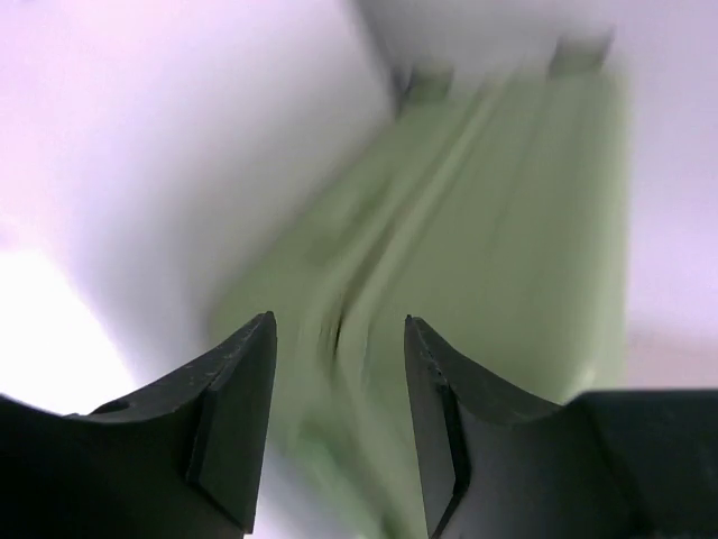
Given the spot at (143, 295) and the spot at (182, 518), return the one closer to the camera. the spot at (182, 518)
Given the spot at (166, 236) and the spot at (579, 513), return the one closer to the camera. the spot at (579, 513)
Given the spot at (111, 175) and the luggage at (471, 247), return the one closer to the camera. the spot at (111, 175)
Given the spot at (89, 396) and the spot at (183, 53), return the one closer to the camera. the spot at (89, 396)
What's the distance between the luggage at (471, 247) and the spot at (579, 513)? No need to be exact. 27 centimetres
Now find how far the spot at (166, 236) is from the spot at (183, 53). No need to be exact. 12 centimetres
